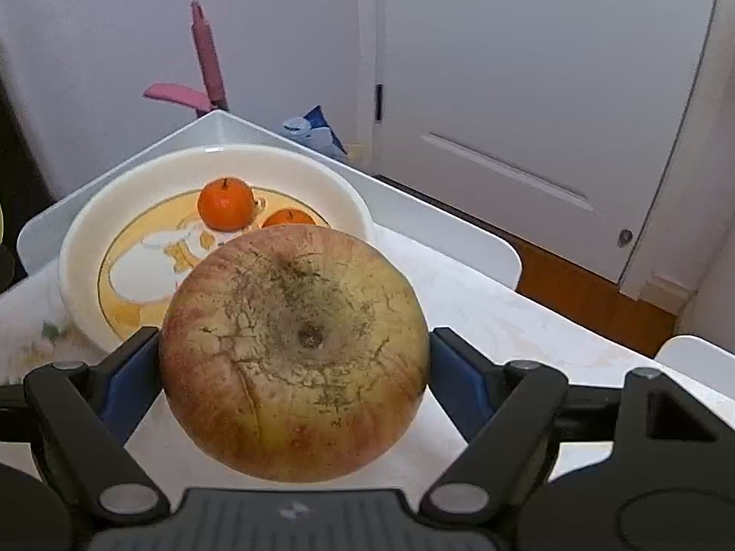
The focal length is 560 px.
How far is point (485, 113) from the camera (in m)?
1.306
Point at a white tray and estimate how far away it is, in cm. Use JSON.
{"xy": [395, 210], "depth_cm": 38.2}
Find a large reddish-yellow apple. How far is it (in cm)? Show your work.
Pixel: (294, 346)
Endpoints: (160, 353), (428, 353)
Span in pixels = 428 - 160 = 268 px
Real span ≈ 6.0 cm
Depth = focal length × real span / span in pixels = 560 × 6.0 / 268 = 12.5 cm
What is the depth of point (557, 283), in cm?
132.0
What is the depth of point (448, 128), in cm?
141.6
